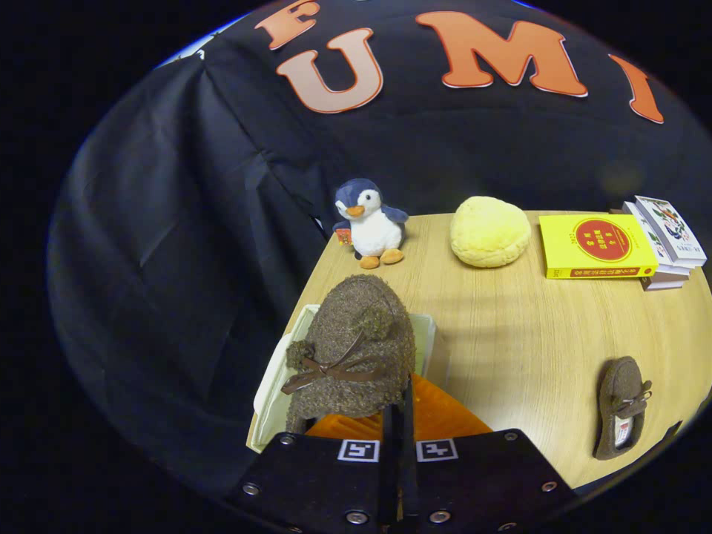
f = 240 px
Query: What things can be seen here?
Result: Two brown shoes, plush penguin, yellow plush, books, pale tray, wooden table, black curtain, orange letters, gripper
Query: The spot at pixel (210, 217) is it farther from camera than the wooden table near (533, 341)? Write 1 for yes and 0 for no.
Result: 1
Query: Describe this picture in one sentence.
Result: A fisheye view shows a gripper with a fuzzy brown shoe over a wooden table that holds a matching shoe, a plush penguin, a yellow plush and some books, with orange letters on a black curtain behind.
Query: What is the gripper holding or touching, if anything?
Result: A fuzzy brown shoe with a bow
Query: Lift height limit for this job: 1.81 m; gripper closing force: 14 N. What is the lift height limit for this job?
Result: The lift height limit is 1.81 m.
